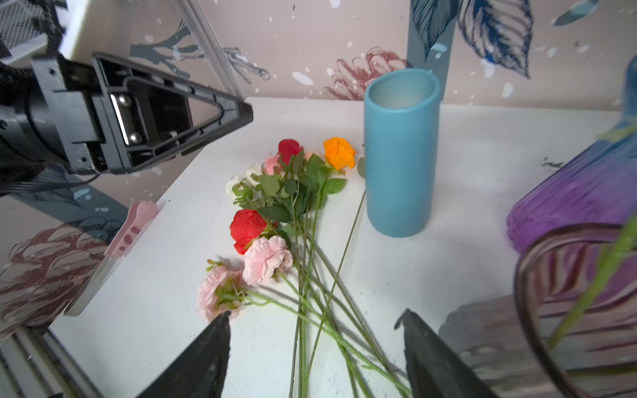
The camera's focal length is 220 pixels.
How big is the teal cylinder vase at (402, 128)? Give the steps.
True size ≈ 21.4 cm
Opposite edges: (402, 70), (402, 236)
Size in the image = 236 - 70 = 166 px
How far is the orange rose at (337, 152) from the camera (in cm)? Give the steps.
True size ≈ 6.1 cm
Opposite edges: (325, 154), (355, 151)
Size in the image = √((355 - 325)² + (154 - 151)²) = 30 px
Depth = focal length · true size / size in the image = 220 · 6.1 / 30 = 44.7 cm
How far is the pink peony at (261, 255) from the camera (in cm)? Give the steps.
True size ≈ 5.8 cm
Opposite edges: (254, 241), (272, 275)
Size in the image = √((272 - 254)² + (275 - 241)²) = 38 px
Depth = focal length · true size / size in the image = 220 · 5.8 / 38 = 33.6 cm
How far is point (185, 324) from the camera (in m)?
0.368
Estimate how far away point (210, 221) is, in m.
0.482
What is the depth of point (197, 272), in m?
0.418
